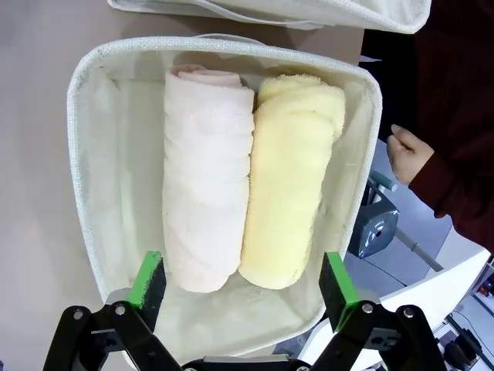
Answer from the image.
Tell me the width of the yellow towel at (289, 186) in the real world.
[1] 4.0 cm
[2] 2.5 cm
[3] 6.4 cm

3

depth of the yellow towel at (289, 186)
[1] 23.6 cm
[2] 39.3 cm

1

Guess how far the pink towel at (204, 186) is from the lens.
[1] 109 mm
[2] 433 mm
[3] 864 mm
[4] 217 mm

4

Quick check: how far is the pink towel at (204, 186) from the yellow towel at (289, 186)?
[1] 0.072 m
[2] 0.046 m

1

